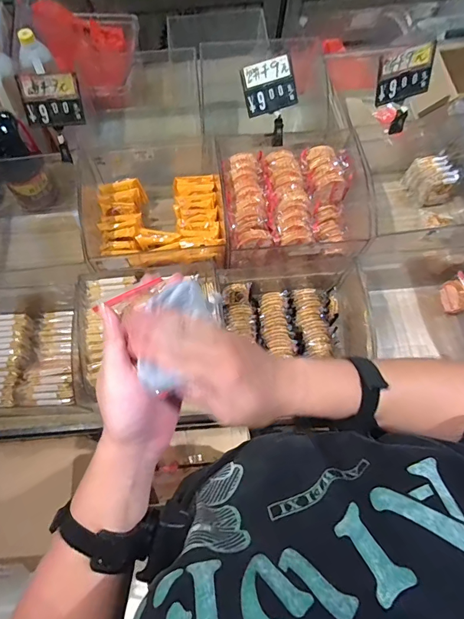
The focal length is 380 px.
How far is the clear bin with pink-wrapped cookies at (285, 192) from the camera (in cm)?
87.2
